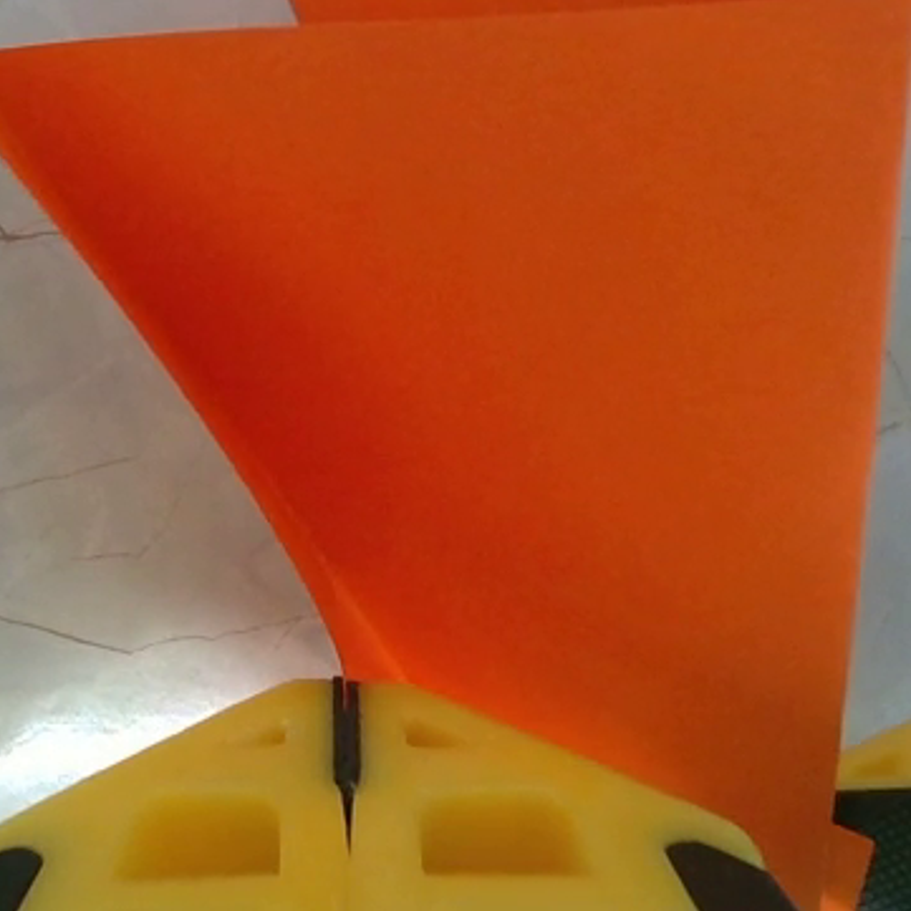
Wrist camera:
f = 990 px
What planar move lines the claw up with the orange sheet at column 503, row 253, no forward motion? Just 0.019 m right and 0.032 m up.
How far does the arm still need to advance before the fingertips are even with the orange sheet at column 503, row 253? Something like 0.044 m.
